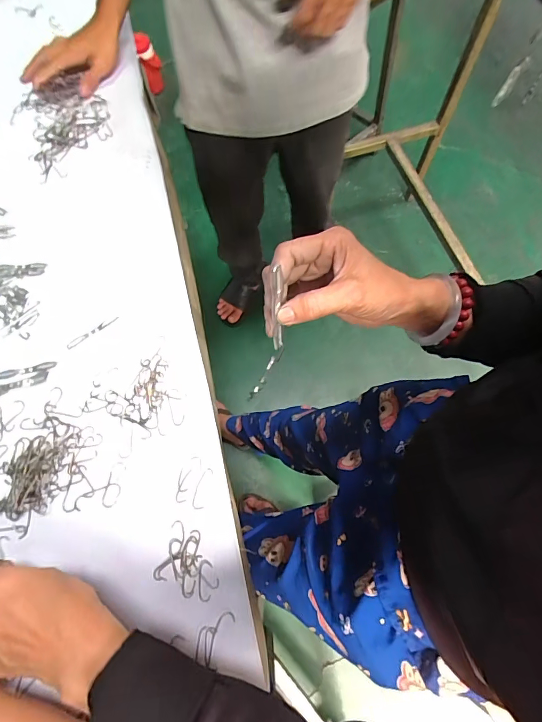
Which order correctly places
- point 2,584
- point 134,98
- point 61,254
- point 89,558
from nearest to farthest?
point 2,584 < point 89,558 < point 61,254 < point 134,98

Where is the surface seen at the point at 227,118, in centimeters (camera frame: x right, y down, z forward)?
(-7.2, -41.2, 64.8)

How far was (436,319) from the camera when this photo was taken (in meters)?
0.33

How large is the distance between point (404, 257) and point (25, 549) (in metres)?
1.38

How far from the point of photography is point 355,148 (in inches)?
48.67

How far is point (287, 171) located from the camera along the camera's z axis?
2.766ft

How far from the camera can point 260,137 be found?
700 millimetres

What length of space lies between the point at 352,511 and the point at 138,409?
300 mm

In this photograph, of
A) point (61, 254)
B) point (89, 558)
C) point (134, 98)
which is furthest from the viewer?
point (134, 98)

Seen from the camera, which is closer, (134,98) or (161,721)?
(161,721)

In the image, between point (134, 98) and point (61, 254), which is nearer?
point (61, 254)

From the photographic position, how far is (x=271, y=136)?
2.276ft

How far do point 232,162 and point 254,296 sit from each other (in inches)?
22.29

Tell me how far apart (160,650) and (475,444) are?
0.27 m

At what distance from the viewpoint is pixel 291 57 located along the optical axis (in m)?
0.57

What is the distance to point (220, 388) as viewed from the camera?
4.087ft

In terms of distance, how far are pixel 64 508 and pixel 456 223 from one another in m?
1.77

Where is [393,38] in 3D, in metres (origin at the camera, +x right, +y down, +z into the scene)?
(0.423, -1.117, 1.302)

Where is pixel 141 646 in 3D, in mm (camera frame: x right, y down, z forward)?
(-92, 204, 287)

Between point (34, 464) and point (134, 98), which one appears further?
point (134, 98)

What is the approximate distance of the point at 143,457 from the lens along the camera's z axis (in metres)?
0.43

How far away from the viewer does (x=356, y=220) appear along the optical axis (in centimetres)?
143.7

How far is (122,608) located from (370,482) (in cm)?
32.0
